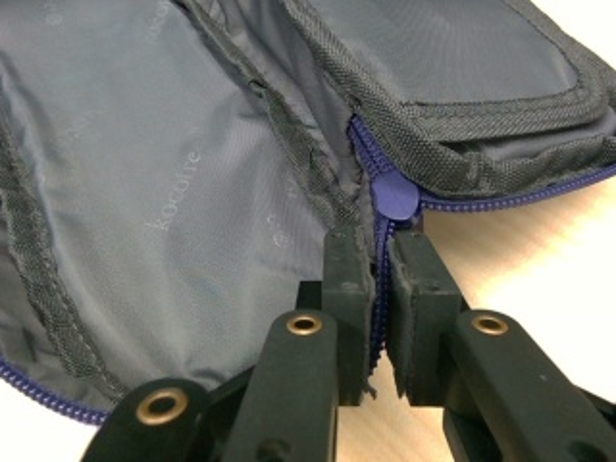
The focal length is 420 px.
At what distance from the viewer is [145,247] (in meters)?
0.134

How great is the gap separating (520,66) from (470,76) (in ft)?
0.055

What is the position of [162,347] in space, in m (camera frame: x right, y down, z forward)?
(-0.040, 0.032, 0.117)

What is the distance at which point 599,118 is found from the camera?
9.7cm

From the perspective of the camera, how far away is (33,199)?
0.150 meters

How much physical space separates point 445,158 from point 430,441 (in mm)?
79

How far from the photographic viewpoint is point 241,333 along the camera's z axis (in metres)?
0.115

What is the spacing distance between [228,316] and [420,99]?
0.076m

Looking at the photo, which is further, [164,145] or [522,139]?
[164,145]

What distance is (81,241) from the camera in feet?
0.454

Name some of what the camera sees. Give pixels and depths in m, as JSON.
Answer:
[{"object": "purple slider", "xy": [395, 199], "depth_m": 0.093}]

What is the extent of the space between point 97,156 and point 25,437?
0.309 feet

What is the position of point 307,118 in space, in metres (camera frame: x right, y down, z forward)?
(0.000, -0.036, 0.132)

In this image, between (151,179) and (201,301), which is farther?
(151,179)

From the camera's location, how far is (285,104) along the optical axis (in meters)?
0.142

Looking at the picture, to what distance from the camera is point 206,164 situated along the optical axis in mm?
147

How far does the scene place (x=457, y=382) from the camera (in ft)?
0.225

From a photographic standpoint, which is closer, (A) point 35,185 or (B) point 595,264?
(B) point 595,264
